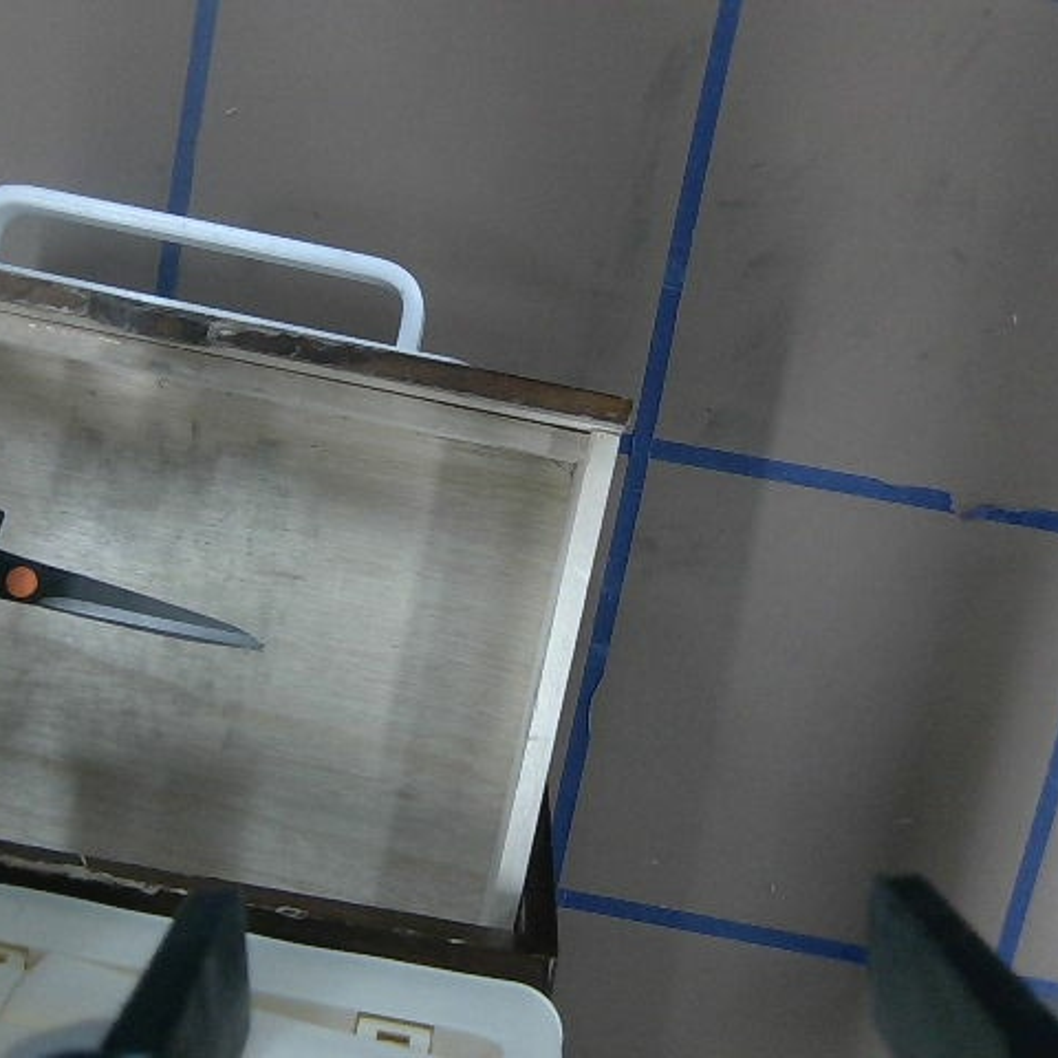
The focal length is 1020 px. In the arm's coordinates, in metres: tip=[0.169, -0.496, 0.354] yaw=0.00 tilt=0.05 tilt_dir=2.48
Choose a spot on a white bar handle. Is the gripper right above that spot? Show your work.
White bar handle: pixel (1, 203)
Going straight down, the gripper lands at: (536, 649)
Gap right in the picture ≈ -0.184 m
Gap up in the picture ≈ 0.164 m
Picture right, in the arm's axes = (cos(yaw), sin(yaw)) = (cos(0.00), sin(0.00)) = (1.000, 0.000)
Picture up, in the arm's axes = (-sin(yaw), cos(yaw)) = (0.000, 1.000)
Move = gap right × picture right + gap up × picture up = -0.184 × (1.000, 0.000) + 0.164 × (0.000, 1.000) = (-0.184, 0.164) m
New position = tip + move = (0.169, -0.496) + (-0.184, 0.164) = (-0.015, -0.332) m
Length of the move = √((-0.184)² + 0.164²) = 0.246 m
Lined up (within 0.02 m)? 0.246 ≥ 0.02, so no
